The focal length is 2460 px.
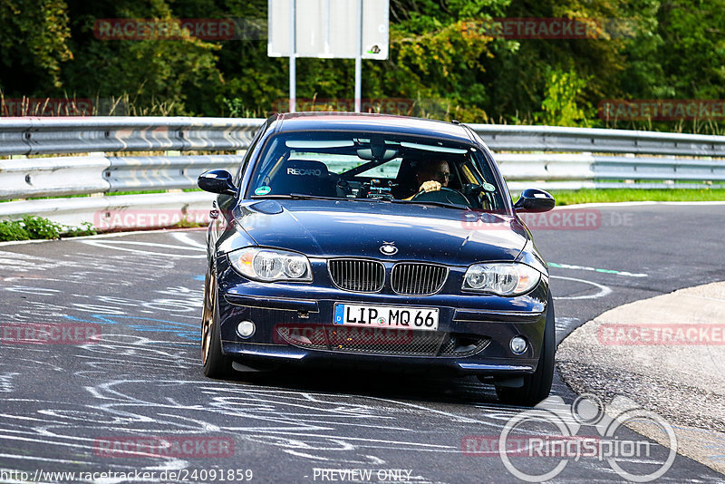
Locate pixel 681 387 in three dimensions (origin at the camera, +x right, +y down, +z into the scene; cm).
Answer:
(189, 86, 1459)

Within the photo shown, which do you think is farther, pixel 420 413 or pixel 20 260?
pixel 20 260

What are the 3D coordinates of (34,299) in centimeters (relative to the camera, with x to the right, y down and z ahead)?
(-227, 40, 1706)

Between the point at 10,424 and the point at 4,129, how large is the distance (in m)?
14.3

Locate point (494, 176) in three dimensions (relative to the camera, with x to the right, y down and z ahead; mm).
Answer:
(812, -405, 15172)

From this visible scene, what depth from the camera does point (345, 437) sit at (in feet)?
34.4

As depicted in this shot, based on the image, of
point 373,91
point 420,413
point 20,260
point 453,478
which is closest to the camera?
point 453,478

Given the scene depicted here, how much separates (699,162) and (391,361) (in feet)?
117

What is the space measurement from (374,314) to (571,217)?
74.4 feet

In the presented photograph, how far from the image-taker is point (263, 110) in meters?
66.7

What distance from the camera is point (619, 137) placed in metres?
43.4

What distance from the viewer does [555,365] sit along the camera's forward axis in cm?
1529

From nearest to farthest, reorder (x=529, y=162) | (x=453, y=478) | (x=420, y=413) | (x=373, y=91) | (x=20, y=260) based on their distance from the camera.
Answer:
(x=453, y=478) < (x=420, y=413) < (x=20, y=260) < (x=529, y=162) < (x=373, y=91)

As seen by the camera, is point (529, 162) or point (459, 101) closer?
point (529, 162)

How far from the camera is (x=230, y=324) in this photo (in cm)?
1208

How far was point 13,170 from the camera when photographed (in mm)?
24000

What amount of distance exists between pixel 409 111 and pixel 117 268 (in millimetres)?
34785

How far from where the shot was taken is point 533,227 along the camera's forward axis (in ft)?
104

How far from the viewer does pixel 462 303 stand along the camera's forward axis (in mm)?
12070

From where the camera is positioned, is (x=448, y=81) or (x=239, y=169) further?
(x=448, y=81)

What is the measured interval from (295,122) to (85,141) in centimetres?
1097

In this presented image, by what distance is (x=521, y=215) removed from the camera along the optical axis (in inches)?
1439

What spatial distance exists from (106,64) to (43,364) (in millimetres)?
48721
